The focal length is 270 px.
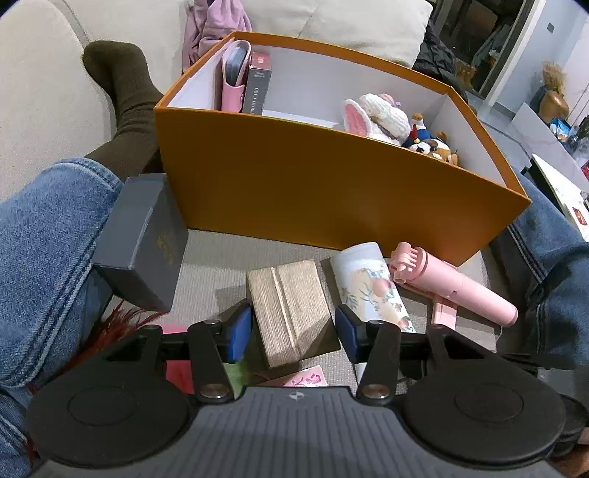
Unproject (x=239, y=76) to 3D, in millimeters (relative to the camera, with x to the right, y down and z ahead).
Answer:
(-60, -177, 243)

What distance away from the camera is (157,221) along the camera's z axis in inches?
6.44

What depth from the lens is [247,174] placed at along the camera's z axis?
174 mm

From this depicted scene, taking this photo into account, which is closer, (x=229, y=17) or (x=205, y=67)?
(x=205, y=67)

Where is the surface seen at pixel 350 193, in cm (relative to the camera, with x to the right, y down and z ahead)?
(3.7, -3.6, 18.5)

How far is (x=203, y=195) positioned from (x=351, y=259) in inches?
4.88

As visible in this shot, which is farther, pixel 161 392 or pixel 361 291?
pixel 361 291

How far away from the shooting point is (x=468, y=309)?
246 millimetres

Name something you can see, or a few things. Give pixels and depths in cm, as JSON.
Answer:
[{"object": "tan ribbed box", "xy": [291, 311], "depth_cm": 13.7}, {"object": "orange storage box", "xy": [331, 184], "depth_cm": 17.9}, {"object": "dark grey box", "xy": [143, 243], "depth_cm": 14.6}]

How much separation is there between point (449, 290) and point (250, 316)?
17.6 cm

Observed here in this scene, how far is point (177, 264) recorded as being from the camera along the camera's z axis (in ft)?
0.68

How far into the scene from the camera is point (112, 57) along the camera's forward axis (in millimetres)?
213

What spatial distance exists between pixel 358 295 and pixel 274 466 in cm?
17.6

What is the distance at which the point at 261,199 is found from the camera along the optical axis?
196 millimetres

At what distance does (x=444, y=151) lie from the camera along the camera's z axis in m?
0.27

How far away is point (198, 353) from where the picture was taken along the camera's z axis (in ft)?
0.25

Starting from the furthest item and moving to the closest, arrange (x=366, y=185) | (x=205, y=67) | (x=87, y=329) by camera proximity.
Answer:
(x=205, y=67) > (x=366, y=185) > (x=87, y=329)

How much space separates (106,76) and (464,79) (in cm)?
323.9
